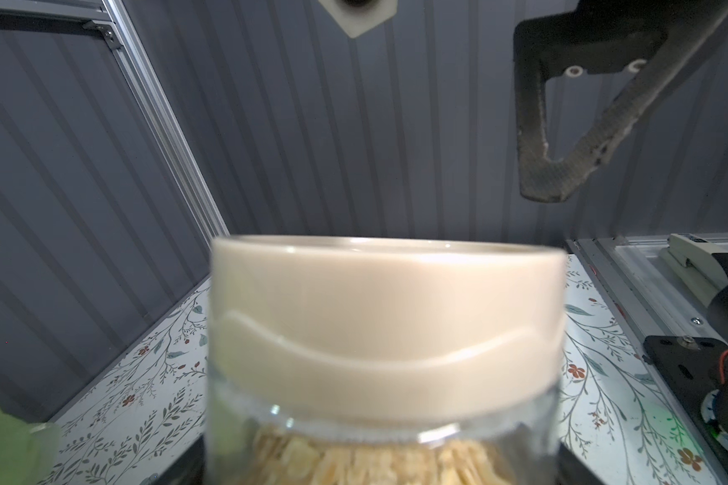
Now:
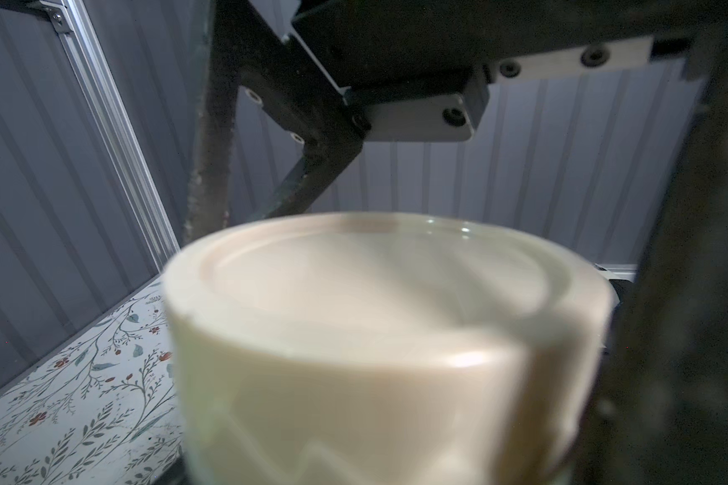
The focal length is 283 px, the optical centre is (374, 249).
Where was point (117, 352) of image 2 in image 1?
[186, 341]
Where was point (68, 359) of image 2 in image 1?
[148, 348]
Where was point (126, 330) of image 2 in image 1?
[192, 321]
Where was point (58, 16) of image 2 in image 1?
[109, 33]
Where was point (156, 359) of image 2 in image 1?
hidden
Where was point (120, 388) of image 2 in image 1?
[190, 375]
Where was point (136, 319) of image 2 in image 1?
[200, 310]
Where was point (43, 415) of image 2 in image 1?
[132, 397]
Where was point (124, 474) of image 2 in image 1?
hidden
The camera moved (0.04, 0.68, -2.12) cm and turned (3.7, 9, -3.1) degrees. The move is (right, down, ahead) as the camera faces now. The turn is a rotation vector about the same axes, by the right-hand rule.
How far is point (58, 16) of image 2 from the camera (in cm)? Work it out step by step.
Match in image 1: (109, 33)
Lens distortion: small, but non-square pixels can throw off triangulation
Depth by eye ≈ 43.0 cm
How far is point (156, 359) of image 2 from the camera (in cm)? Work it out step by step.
Match in image 1: hidden, so can't triangulate
Depth by eye ≈ 39.7 cm
